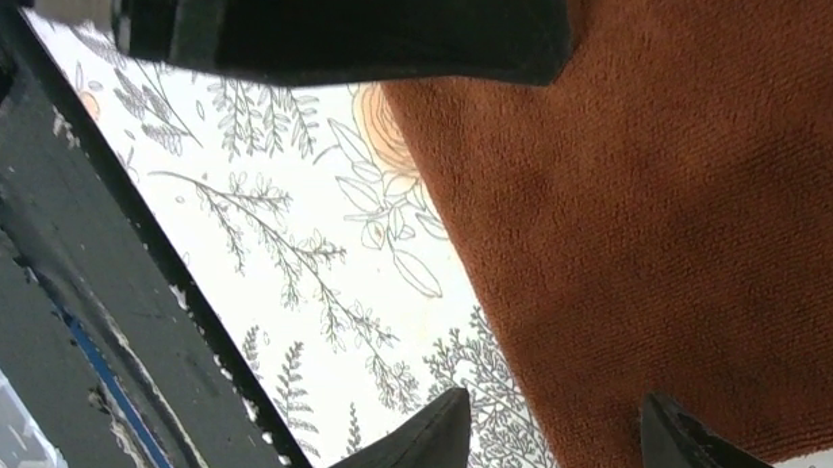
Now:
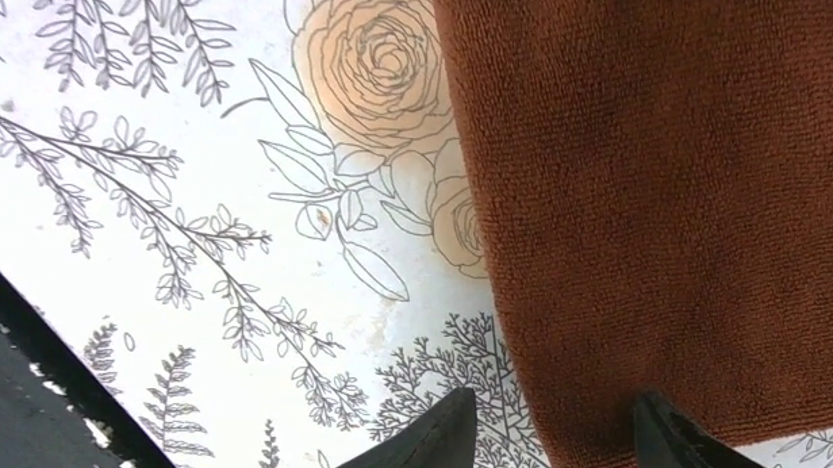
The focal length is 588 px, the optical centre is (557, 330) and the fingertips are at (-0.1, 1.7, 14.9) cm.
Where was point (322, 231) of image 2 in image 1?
[378, 243]
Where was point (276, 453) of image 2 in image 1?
[358, 432]
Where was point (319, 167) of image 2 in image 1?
[373, 191]
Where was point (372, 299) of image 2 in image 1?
[416, 297]
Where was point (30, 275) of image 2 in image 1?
[214, 291]
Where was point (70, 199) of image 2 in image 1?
[234, 235]
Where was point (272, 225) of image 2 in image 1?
[346, 241]
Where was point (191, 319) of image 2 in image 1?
[300, 319]
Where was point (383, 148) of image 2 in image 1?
[414, 170]
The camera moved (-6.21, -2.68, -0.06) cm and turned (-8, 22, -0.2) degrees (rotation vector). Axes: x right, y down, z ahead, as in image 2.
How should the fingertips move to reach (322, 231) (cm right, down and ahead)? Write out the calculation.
In image 1: (378, 243)
Lens distortion: small
With the camera's turn undone = (378, 243) rotated by (8, -22, 0.2) degrees = (69, 123)
Disparity in x = 69 − 322 = -253 px
Pixels from centre = 69 − 557 = -488 px
Depth = (focal length × move right − pixels from centre × move ahead) / disparity = (588 × (-6.21) − (-488) × (-0.06)) / (-253) = (-3651.48 − 29.28) / (-253) = -3680.76 / (-253) = 14.5 cm
Right of the camera = (x − centre x) × depth / focal length = (322 − 557) × 14.5 / 588 = -5.8 cm
Down from the camera = (y − centre y) × depth / focal length = (231 − 330) × 14.5 / 588 = -2.4 cm
From the fingertips = (right, down, depth) − fingertips = (-5.8, -2.4, 14.5) − (-0.1, 1.7, 14.9) = (-5.7, -4.1, -0.4) cm
Between the fingers? no
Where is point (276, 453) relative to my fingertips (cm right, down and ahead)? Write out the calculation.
In image 1: (358, 432)
Lens distortion: small
With the camera's turn undone = (358, 432) rotated by (8, -22, 0.2) degrees = (57, 361)
Disparity in x = 57 − 276 = -219 px
Pixels from centre = 57 − 557 = -500 px
Depth = (focal length × move right − pixels from centre × move ahead) / disparity = (588 × (-6.21) − (-500) × (-0.06)) / (-219) = (-3651.48 − 30) / (-219) = -3681.48 / (-219) = 16.8 cm
Right of the camera = (x − centre x) × depth / focal length = (276 − 557) × 16.8 / 588 = -8.0 cm
Down from the camera = (y − centre y) × depth / focal length = (453 − 330) × 16.8 / 588 = 3.5 cm
From the fingertips = (right, down, depth) − fingertips = (-8.0, 3.5, 16.8) − (-0.1, 1.7, 14.9) = (-7.9, 1.8, 1.9) cm
Between the fingers? no
